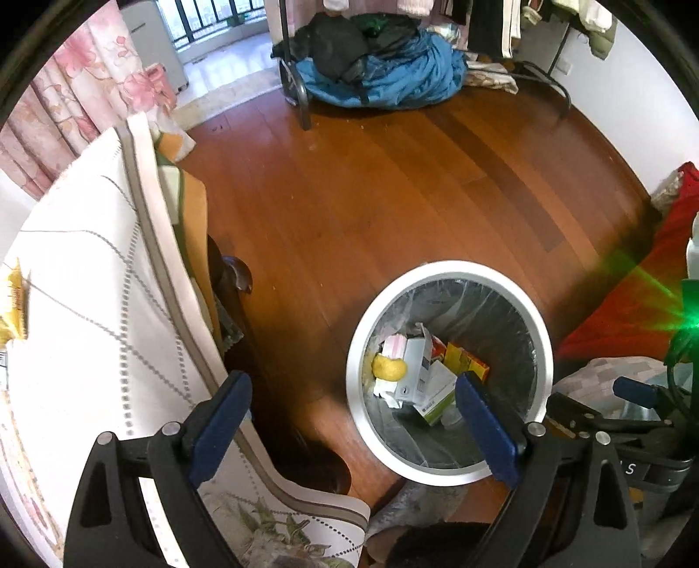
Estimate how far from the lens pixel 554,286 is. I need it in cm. 56.6 cm
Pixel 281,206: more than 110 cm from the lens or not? no
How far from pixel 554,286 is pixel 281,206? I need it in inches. 29.5 in
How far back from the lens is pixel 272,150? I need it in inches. 27.6 in
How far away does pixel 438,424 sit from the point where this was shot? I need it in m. 0.391 m
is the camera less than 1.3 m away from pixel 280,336 yes
